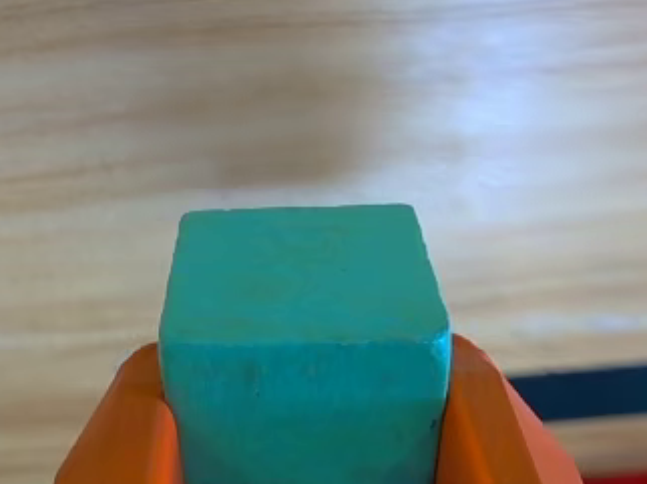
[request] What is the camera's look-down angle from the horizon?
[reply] 65 degrees.
